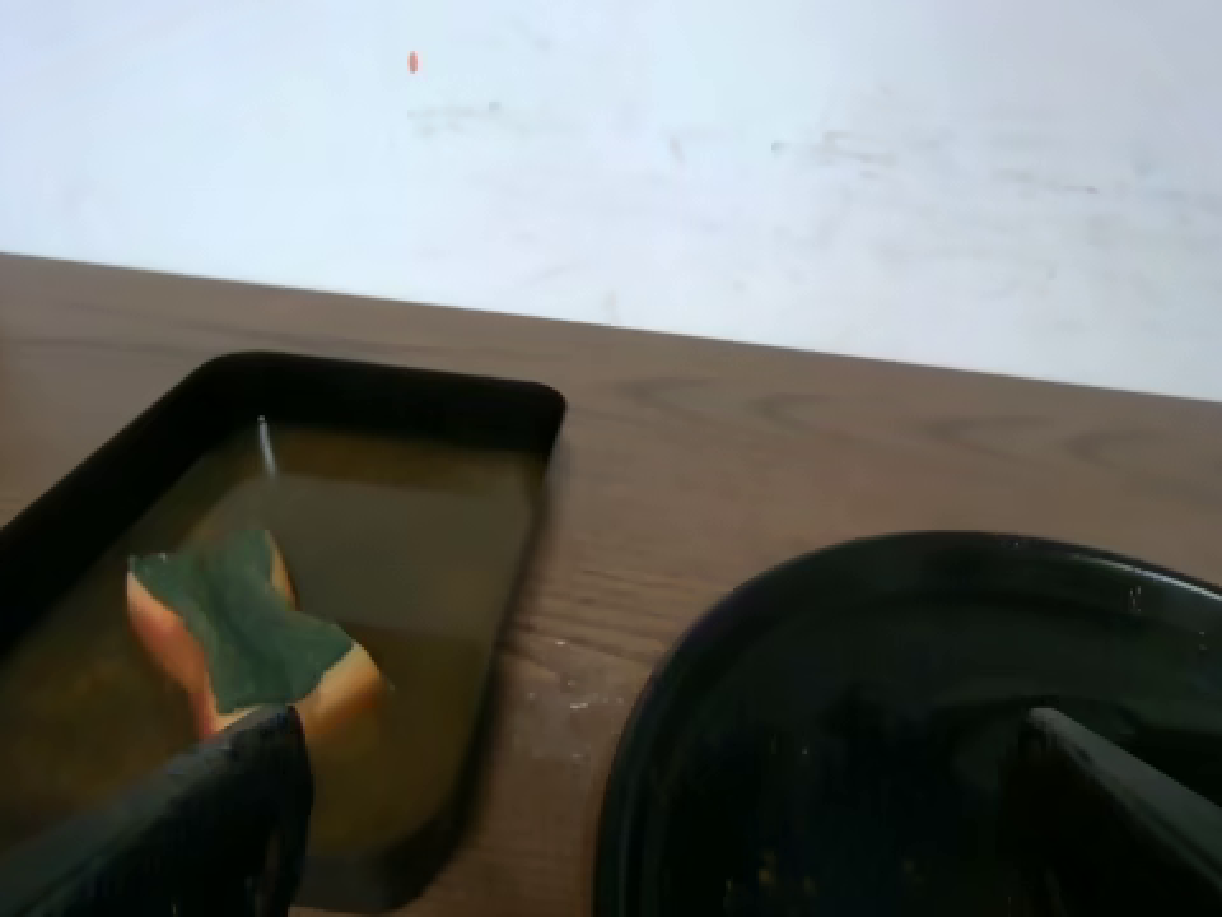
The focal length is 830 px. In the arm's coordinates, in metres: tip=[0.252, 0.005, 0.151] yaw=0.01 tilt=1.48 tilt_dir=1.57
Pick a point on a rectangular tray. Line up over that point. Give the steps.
Rectangular tray: pixel (8, 711)
Where the gripper would land: below the picture
Offset right in the picture ≈ -0.202 m
Offset up in the picture ≈ 0.126 m
Picture right, in the arm's axes = (cos(yaw), sin(yaw)) = (cos(0.01), sin(0.01)) = (1.000, 0.010)
Picture up, in the arm's axes = (-sin(yaw), cos(yaw)) = (-0.010, 1.000)
Move = offset right · picture right + offset up · picture up = -0.202 · (1.000, 0.010) + 0.126 · (-0.010, 1.000) = (-0.203, 0.124) m
Target = tip + move = (0.252, 0.005) + (-0.203, 0.124) = (0.049, 0.129) m
Distance to move = √((-0.203)² + 0.124²) = 0.238 m
Lined up to begin with (within 0.02 m)? 0.238 ≥ 0.02, so no
